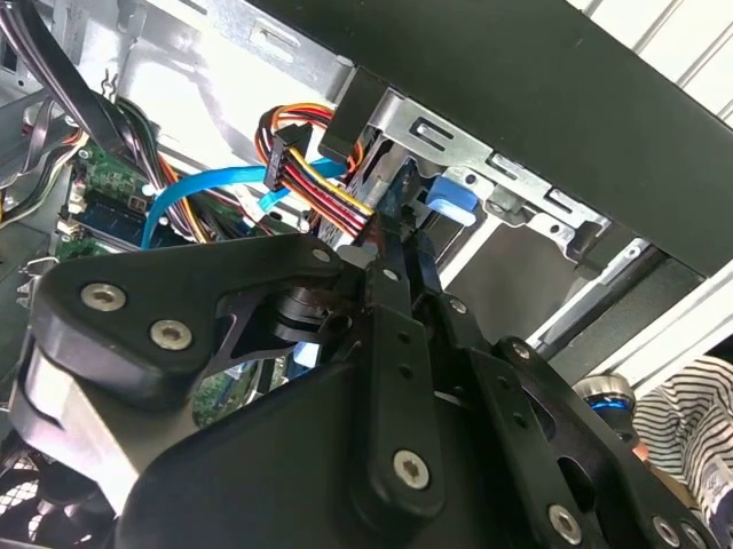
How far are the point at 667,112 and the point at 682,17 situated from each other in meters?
0.209

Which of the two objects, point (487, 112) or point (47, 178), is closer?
point (487, 112)

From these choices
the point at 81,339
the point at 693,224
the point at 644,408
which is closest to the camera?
the point at 81,339

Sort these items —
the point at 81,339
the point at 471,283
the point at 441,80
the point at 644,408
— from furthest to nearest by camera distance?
the point at 644,408, the point at 471,283, the point at 441,80, the point at 81,339

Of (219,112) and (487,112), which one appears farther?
(219,112)

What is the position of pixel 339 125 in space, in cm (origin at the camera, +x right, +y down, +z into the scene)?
(-0.7, -4.0, 12.4)

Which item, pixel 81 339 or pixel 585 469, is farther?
pixel 585 469

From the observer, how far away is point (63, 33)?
0.204m

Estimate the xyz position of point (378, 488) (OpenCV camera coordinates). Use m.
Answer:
(0.002, 0.028, 0.058)

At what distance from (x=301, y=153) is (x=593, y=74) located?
88 mm

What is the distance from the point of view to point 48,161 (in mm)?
287

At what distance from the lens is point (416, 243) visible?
0.503 ft

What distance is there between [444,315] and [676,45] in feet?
0.876

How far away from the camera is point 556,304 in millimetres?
170

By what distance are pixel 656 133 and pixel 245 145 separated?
24.5 centimetres

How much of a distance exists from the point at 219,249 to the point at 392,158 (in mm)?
83

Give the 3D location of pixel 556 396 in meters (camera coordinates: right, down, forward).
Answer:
(0.044, 0.029, 0.105)

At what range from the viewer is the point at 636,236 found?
14.2cm

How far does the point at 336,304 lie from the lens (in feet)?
0.361

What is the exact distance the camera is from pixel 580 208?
0.138 metres

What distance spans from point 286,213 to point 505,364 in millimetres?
247

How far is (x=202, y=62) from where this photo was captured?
27.1 cm

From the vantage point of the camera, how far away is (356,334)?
0.309 ft
